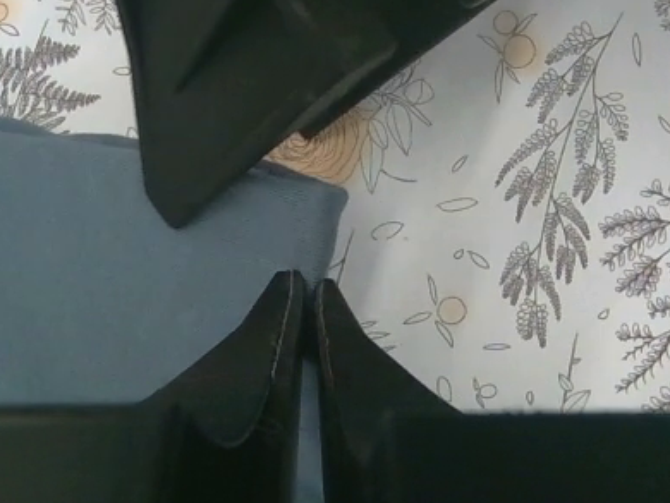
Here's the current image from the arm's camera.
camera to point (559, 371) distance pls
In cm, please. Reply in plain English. Relative to the camera, point (559, 371) sits at a depth of 22.2 cm.
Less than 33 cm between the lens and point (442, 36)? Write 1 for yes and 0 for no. 1
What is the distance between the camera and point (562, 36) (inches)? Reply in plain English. Point (562, 36) has a depth from the camera of 8.8 in.
